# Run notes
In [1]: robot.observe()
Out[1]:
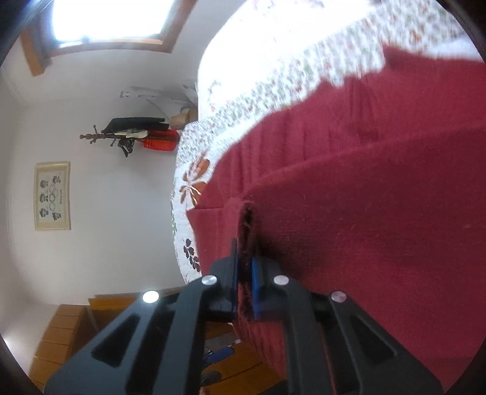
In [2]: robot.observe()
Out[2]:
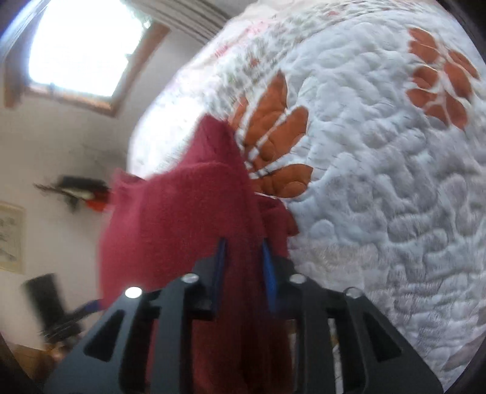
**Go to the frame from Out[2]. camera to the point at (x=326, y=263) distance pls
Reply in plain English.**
0.105 m or so.

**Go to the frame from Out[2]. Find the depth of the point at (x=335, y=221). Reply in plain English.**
Its depth is about 0.103 m.

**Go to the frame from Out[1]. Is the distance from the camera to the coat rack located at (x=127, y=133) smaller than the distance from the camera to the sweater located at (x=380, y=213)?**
No.

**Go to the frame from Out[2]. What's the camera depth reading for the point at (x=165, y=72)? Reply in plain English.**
About 1.355 m from the camera.

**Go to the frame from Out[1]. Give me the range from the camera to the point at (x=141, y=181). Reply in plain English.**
About 2.170 m from the camera.

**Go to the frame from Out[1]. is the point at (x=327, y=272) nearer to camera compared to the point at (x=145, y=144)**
Yes.

